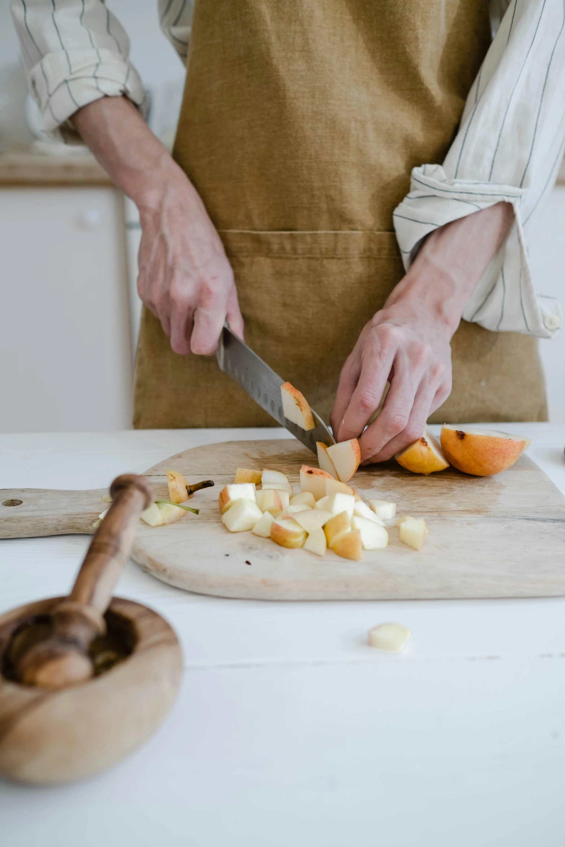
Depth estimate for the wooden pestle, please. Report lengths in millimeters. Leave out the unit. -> 516
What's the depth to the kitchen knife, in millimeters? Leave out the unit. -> 888
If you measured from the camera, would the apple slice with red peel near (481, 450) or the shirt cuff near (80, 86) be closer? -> apple slice with red peel
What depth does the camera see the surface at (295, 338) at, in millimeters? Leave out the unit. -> 1011
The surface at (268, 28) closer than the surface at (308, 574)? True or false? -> False.
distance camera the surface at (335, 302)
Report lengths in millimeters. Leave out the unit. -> 997
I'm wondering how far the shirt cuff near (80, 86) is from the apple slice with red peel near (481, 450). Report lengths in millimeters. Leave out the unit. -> 563
